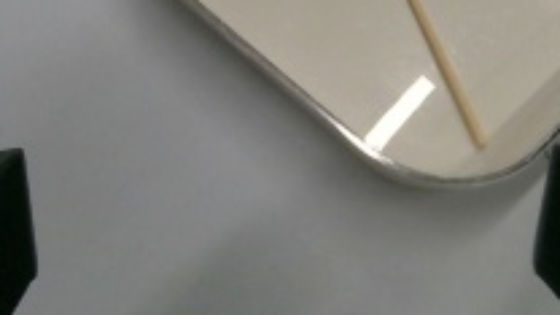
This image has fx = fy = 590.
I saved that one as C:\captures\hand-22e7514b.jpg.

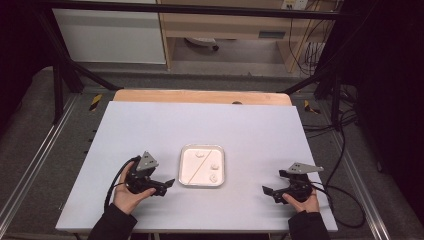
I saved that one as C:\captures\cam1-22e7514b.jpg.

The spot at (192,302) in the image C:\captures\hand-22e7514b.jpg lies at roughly 5.7 in from the camera.
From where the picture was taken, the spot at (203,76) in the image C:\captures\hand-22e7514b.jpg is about 6.9 in away.
